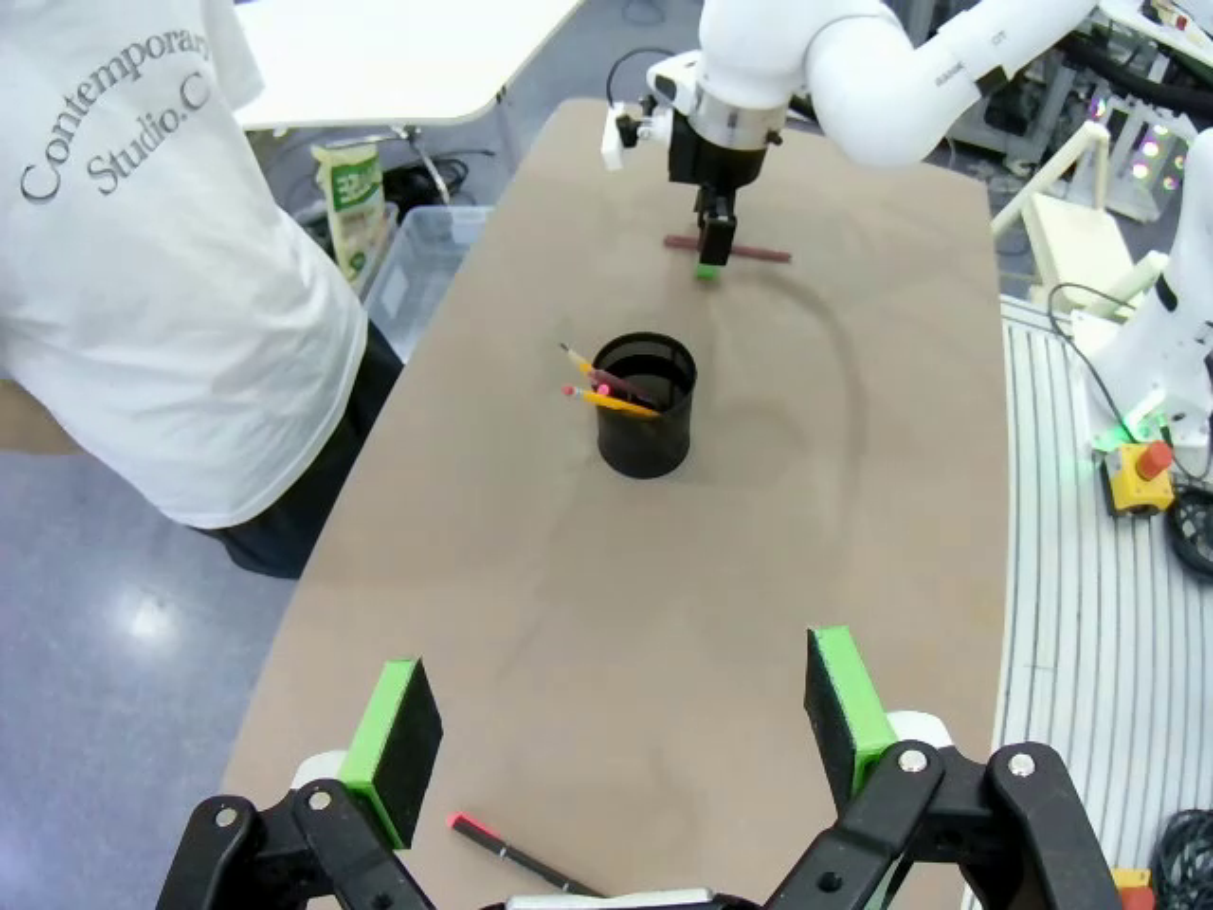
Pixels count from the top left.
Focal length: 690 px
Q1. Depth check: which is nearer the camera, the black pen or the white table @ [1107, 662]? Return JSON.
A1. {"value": "black pen"}

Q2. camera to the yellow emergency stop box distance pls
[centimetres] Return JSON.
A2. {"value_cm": 64.9}

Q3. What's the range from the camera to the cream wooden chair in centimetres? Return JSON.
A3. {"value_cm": 101.0}

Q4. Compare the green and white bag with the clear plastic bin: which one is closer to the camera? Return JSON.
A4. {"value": "green and white bag"}

